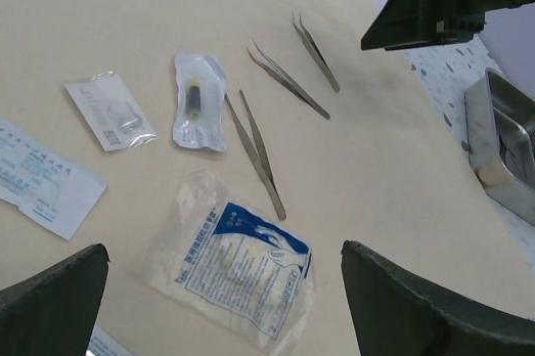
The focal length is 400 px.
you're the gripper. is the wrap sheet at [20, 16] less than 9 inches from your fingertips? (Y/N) N
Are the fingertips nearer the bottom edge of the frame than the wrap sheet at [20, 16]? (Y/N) Y
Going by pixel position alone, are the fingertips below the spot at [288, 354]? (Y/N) N
